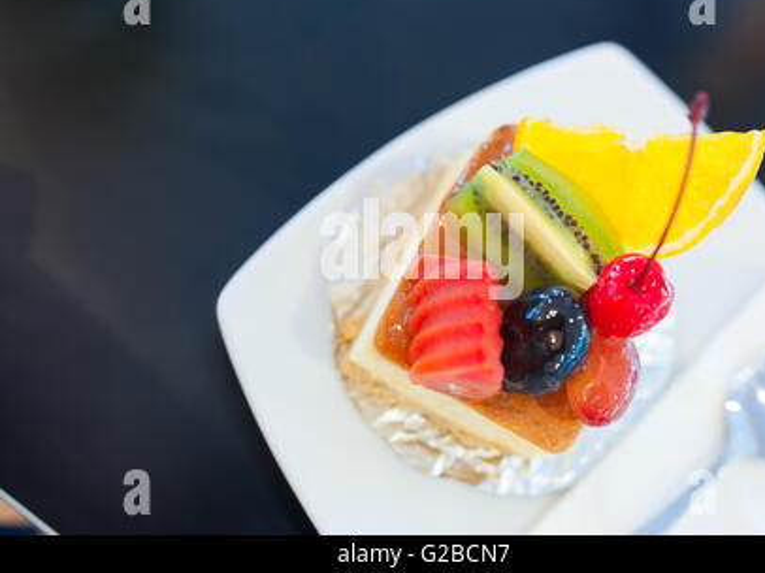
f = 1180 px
Q1. Ranking the aluminum foil wrapper @ (488, 460) and the orange slice @ (651, 178) by distance from the camera, which comes out farther? Use a full sentence.
A1. Of the aluminum foil wrapper @ (488, 460) and the orange slice @ (651, 178), the one sitting further away is the aluminum foil wrapper.

Q2. check: width of the aluminum foil wrapper @ (488, 460) < 10 cm?
A2. Yes.

Q3. How wide is the strawberry slice @ (456, 328), for grasping purposes? Round it. Use a full sentence.
A3. The breadth of the strawberry slice @ (456, 328) is about 2 cm.

Q4. How wide does the fruit cake slice @ (445, 409) measure? Round it. Use a full sentence.
A4. Edge to edge, the fruit cake slice @ (445, 409) spans 6 cm.

